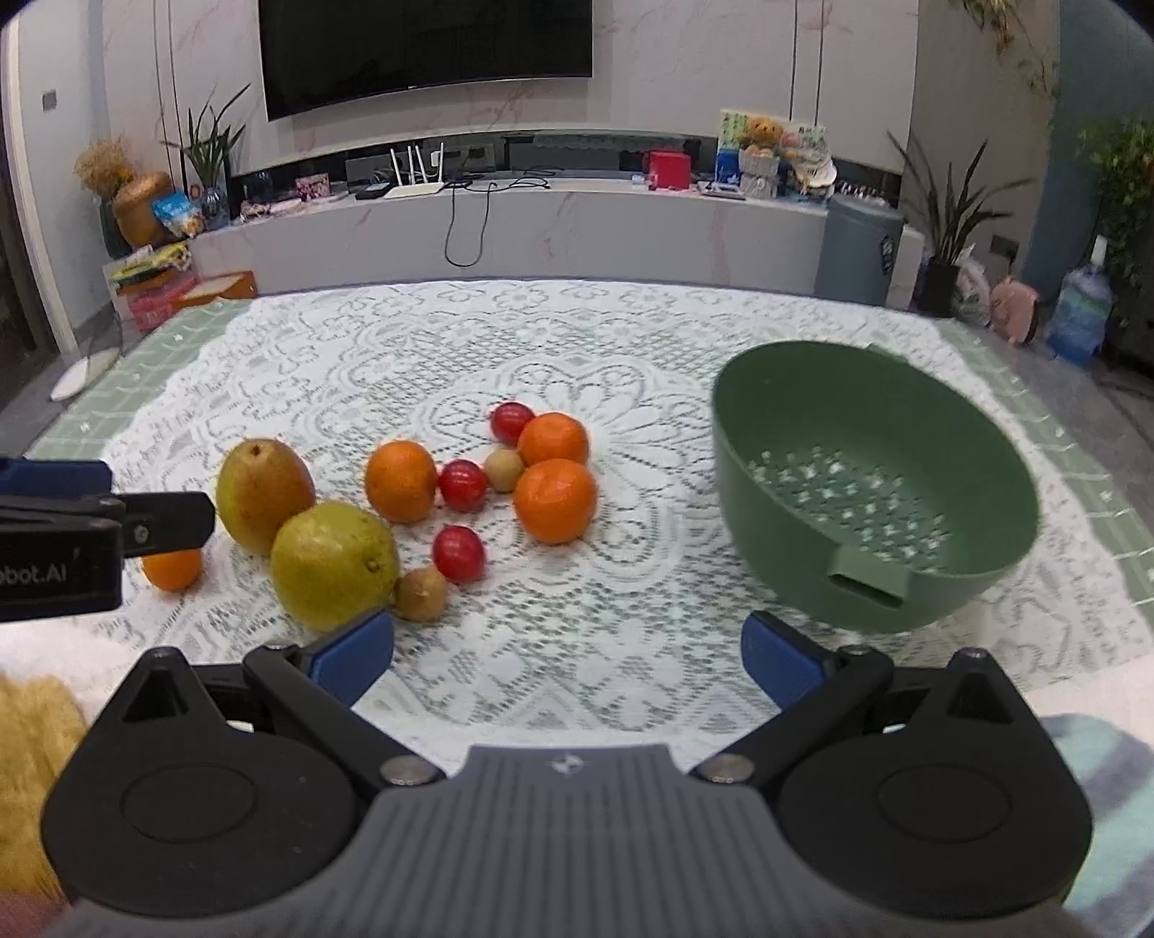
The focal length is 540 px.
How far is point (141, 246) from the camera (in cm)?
163.2
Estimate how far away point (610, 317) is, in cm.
53.3
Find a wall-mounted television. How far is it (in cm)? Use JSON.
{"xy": [334, 50], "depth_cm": 131.6}
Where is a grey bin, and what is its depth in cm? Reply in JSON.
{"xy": [863, 236], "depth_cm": 130.5}
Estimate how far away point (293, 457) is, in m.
0.282
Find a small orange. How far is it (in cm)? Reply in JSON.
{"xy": [555, 496], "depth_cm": 28.2}
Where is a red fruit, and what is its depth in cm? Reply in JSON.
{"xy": [459, 552], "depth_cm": 27.3}
